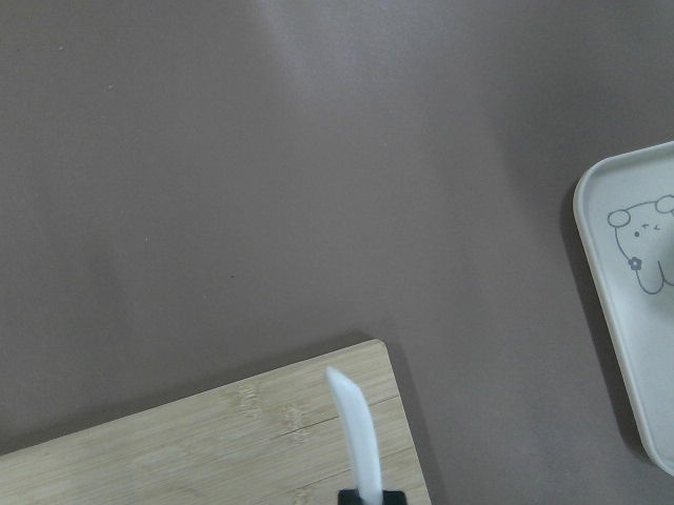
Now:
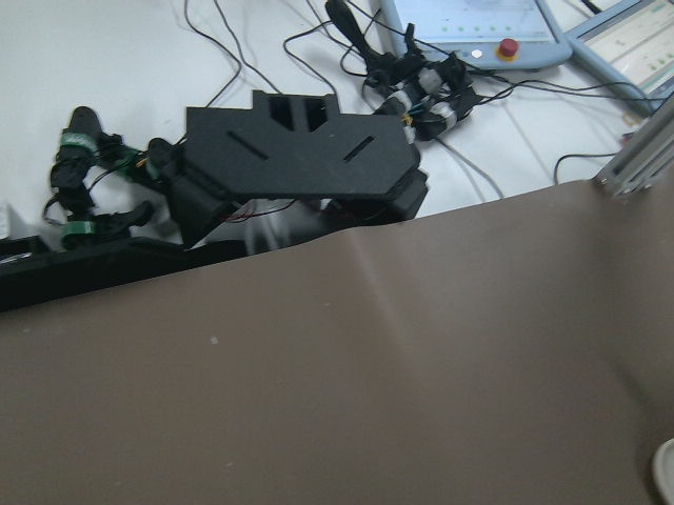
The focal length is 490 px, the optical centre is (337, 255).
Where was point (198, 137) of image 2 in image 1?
out of view
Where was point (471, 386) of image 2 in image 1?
[358, 75]
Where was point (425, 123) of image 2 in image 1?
out of view
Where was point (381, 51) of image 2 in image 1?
out of view
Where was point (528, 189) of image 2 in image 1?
out of view
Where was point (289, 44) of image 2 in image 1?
out of view
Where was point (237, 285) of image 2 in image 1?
out of view
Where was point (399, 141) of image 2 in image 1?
out of view
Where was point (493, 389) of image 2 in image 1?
[389, 81]
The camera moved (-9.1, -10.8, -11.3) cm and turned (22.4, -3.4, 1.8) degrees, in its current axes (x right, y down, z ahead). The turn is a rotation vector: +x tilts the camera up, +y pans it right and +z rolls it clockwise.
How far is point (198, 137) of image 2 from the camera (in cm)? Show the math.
Same point in image 1: out of view, so can't triangulate
Depth by eye: about 49.7 cm
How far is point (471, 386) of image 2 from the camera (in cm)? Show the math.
Same point in image 1: (358, 75)
Lens distortion: small
With the camera's turn undone = (358, 75) rotated by (-22.4, 3.4, -1.8) degrees = (383, 273)
Disparity in y = 273 - 386 = -113 px
Pixels from centre = 273 - 255 = 18 px
Depth = (focal length * move down - pixels from centre * move ahead) / disparity = (490 * (-10.8) - 18 * (-11.3)) / (-113) = (-5292 - (-203.4)) / (-113) = -5088.6 / (-113) = 45.0 cm
